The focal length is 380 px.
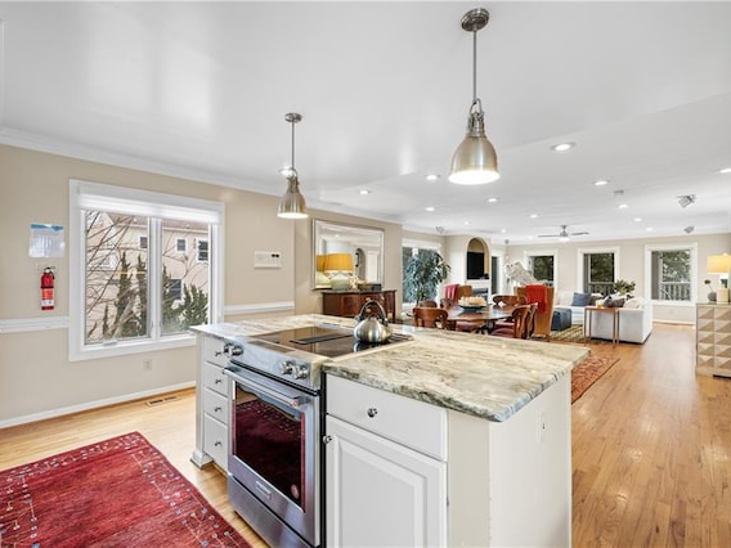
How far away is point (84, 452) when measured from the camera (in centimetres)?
256

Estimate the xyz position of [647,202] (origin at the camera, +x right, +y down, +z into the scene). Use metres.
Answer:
(4.15, -1.05, 5.62)

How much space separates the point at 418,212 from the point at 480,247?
4.62 metres

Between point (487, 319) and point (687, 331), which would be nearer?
point (487, 319)

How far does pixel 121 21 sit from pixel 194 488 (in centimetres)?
242

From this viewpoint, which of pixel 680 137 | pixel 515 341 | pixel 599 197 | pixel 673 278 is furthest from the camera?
pixel 673 278

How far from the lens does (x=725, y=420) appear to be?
10.6 feet

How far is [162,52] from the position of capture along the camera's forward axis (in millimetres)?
1833

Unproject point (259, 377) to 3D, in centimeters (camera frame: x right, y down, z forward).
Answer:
(-52, 50, 182)

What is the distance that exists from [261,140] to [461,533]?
9.52 ft

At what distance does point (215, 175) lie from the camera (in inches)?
159

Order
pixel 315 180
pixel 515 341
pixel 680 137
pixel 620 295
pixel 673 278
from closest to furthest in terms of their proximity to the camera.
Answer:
pixel 515 341 < pixel 680 137 < pixel 315 180 < pixel 620 295 < pixel 673 278

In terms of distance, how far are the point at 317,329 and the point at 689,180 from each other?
4.62m

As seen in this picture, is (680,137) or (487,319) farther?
(487,319)

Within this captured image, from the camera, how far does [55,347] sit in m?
3.13

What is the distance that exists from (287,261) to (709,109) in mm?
4119

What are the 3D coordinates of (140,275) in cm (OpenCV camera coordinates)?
(-227, 2, 373)

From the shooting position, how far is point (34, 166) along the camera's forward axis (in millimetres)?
3000

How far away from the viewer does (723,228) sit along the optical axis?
8296 millimetres

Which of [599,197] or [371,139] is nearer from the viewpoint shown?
[371,139]

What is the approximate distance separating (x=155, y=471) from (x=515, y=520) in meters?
2.17

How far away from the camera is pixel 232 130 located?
2.84 metres

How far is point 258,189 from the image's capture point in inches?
176
